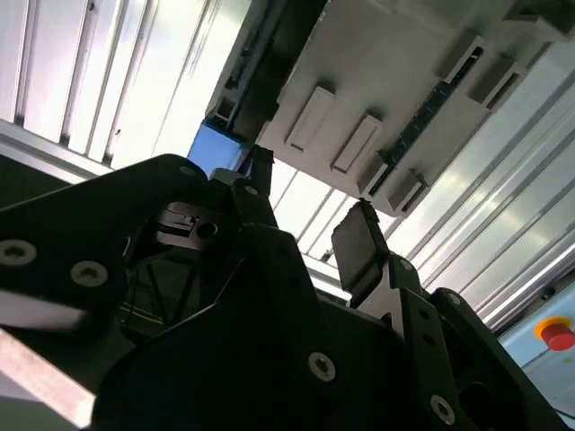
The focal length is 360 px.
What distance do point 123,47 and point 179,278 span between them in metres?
1.22

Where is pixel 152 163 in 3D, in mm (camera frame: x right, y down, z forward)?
(-37, -14, 100)

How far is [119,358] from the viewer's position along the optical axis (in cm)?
6.1

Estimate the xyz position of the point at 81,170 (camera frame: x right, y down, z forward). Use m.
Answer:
(-0.198, -0.042, 0.343)

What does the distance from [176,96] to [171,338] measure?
0.909 ft

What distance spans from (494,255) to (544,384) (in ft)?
0.68

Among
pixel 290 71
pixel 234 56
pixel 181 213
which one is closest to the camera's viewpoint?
pixel 181 213

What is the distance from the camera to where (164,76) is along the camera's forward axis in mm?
294

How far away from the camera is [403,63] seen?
276mm

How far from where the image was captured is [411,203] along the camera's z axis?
316mm

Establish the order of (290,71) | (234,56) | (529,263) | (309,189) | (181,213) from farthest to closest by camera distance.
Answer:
1. (529,263)
2. (309,189)
3. (234,56)
4. (290,71)
5. (181,213)

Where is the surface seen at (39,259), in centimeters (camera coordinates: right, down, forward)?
(-4.2, 0.8, 6.0)

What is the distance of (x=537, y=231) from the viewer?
0.36m

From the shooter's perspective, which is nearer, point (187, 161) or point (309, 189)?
point (187, 161)

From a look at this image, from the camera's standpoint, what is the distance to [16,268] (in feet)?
0.19

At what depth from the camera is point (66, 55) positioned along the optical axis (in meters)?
0.29

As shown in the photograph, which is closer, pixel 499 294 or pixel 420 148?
pixel 420 148

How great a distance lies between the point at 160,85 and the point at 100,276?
273mm

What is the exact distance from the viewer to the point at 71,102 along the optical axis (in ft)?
1.01

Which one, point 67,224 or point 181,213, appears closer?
point 67,224

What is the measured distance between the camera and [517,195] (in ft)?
1.12

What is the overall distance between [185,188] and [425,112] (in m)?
0.24

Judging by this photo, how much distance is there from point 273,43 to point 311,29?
0.050ft
